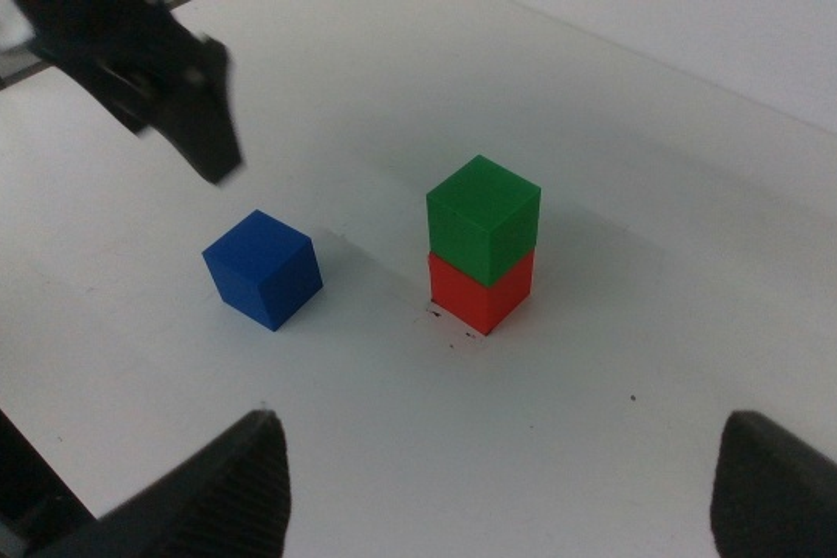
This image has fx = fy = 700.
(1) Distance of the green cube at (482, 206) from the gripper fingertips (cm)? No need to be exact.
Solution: about 30 centimeters
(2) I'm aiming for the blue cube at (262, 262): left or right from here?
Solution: left
